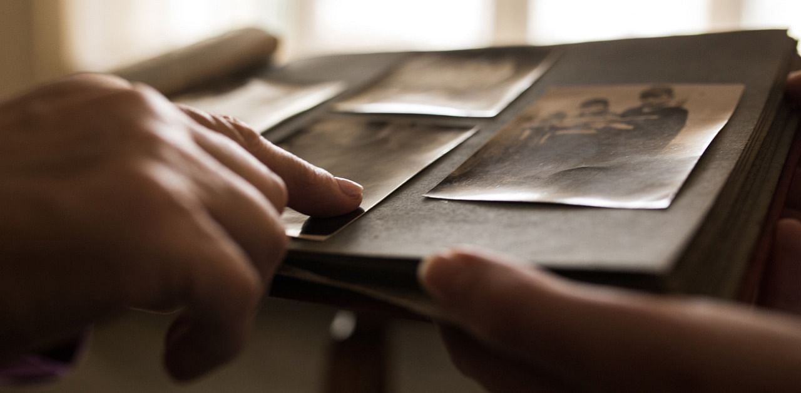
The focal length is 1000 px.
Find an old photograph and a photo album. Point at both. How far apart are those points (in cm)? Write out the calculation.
Old photograph: at (597, 146), depth: about 38.0 cm
Photo album: at (532, 160), depth: about 37.9 cm
Gap across the image: about 2.5 cm
Depth gap = 38.0 - 37.9 = 0.1 cm
Straight-line distance = sqrt(gap across the image^2 + depth gap^2) = sqrt(2.5^2 + 0.1^2) = 2.5 cm
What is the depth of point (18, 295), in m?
0.271
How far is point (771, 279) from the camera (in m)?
0.384
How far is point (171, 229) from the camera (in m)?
0.275
